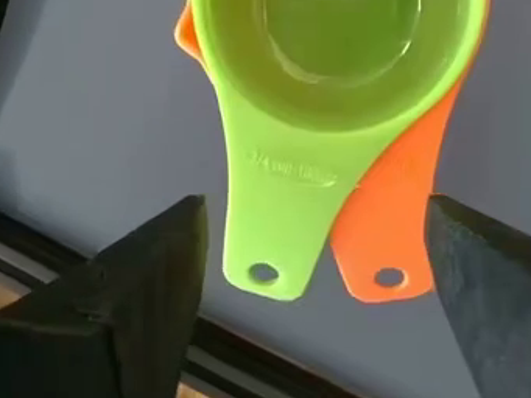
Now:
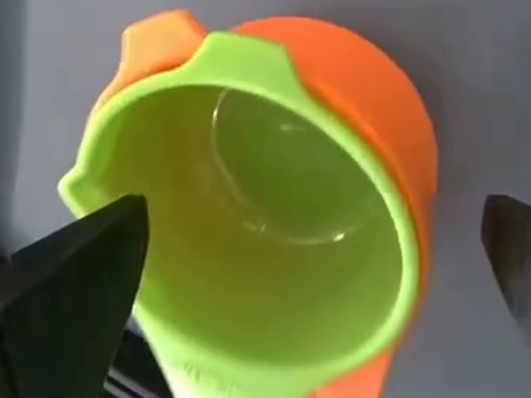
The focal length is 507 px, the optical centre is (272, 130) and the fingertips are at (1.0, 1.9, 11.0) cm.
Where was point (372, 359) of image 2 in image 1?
[440, 103]
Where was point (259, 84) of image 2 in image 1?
out of view
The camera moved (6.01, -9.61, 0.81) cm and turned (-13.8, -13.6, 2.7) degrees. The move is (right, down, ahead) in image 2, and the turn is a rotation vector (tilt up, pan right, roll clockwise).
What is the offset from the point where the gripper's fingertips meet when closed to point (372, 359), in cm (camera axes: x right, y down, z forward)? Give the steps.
In image 1: (440, 103)
Lens distortion: small
Corrected for the turn = (440, 103) rotated by (13.8, 13.6, -2.7) degrees = (596, -48)
Disparity in y = -48 - 359 = -407 px
Pixels from centre = -48 - 130 = -178 px
Depth = (focal length · move down - pixels from centre · move ahead) / disparity = (507 · (-9.61) - (-178) · 0.81) / (-407) = (-4872.27 - (-144.18)) / (-407) = -4728.09 / (-407) = 11.6 cm
Right of the camera = (x - centre x) · depth / focal length = (372 - 272) · 11.6 / 507 = 2.3 cm
Down from the camera = (y - centre y) · depth / focal length = (359 - 130) · 11.6 / 507 = 5.2 cm
From the fingertips = (right, down, depth) - fingertips = (2.3, 5.2, 11.6) - (1.0, 1.9, 11.0) = (1.3, 3.3, 0.6) cm
Is that point where the fingertips would close? no
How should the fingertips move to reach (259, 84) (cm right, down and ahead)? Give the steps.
In image 1: out of view, so can't triangulate
Estimated depth ≈ 9.2 cm
Right of the camera = (x - centre x) · depth / focal length = (259 - 272) · 9.2 / 507 = -0.2 cm
Down from the camera = (y - centre y) · depth / focal length = (84 - 130) · 9.2 / 507 = -0.8 cm
From the fingertips = (right, down, depth) - fingertips = (-0.2, -0.8, 9.2) - (1.0, 1.9, 11.0) = (-1.2, -2.7, -1.8) cm
Is that point where the fingertips would close? no
